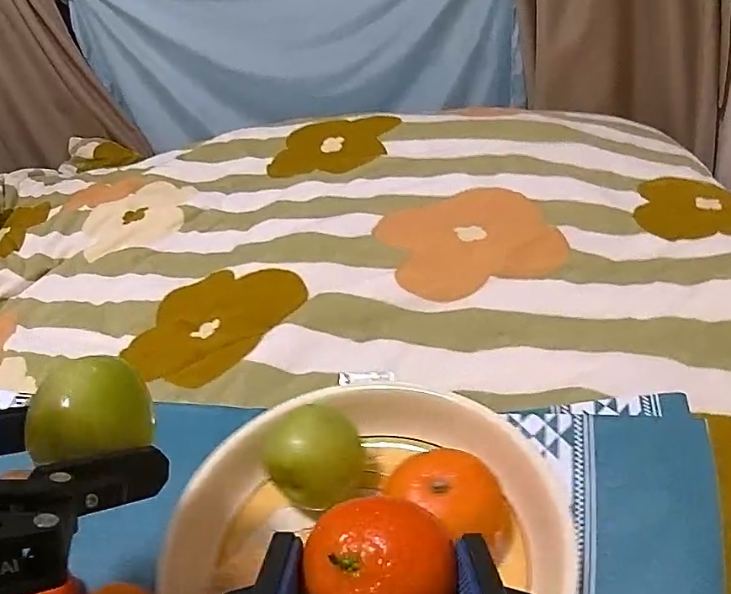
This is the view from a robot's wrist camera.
Operator: Has the point at (x=179, y=242) got more than 2.1m of space between it and the camera?
Robot: No
Operator: Out of the point at (x=204, y=479) and the point at (x=257, y=195), which is closer in?
Robot: The point at (x=204, y=479)
Operator: Taking depth into account, what's the distance between the point at (x=583, y=460) and the point at (x=274, y=517)?
Robot: Approximately 0.174m
Operator: Depth of the point at (x=694, y=112) from the viewer?
Robot: Approximately 1.064m
Operator: The point at (x=274, y=517) is less than 0.14m from camera, true?
Robot: No
Operator: What distance is the point at (x=50, y=287) from the camera at?
Robot: Approximately 0.947m
Operator: Using depth, how far is the point at (x=204, y=479) from the point at (x=694, y=112)?
Robot: Approximately 1.357m
